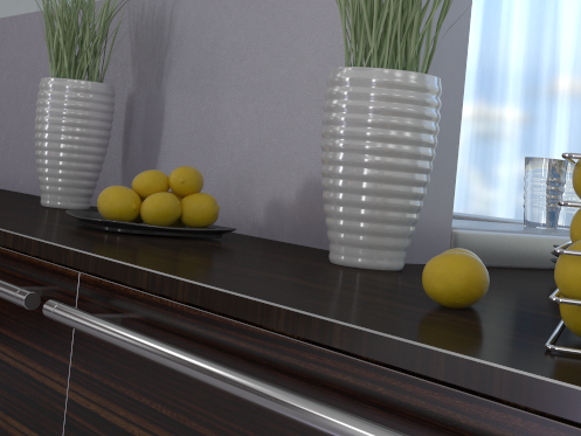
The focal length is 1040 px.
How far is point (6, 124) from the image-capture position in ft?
8.58

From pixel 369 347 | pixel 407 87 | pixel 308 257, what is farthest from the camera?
pixel 308 257

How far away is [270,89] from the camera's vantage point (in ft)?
5.56

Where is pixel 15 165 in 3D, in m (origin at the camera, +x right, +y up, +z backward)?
(-0.68, 0.13, -2.55)

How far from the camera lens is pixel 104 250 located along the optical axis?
118 centimetres

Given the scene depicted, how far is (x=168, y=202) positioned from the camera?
4.90ft

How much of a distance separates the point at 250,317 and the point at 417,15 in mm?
534

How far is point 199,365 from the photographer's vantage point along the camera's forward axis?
856 millimetres

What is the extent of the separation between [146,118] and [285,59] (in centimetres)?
46

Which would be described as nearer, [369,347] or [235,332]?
[369,347]

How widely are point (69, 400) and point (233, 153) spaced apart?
2.33ft

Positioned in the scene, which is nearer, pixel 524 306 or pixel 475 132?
pixel 524 306

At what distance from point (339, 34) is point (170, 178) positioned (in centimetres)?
34

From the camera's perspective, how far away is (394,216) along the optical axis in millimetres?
1272

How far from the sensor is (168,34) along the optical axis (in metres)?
1.98

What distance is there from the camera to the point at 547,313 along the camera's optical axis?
38.9 inches

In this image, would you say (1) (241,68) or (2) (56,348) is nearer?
(2) (56,348)

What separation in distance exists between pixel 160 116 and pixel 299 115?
44cm

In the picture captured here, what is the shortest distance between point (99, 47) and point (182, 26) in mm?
169

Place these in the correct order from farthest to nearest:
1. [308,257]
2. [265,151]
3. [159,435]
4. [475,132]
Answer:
1. [475,132]
2. [265,151]
3. [308,257]
4. [159,435]

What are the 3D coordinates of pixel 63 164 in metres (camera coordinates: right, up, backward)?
(-0.43, 0.10, -1.94)

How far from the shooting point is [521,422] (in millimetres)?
649

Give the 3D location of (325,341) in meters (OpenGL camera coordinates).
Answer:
(0.03, -0.09, -0.80)
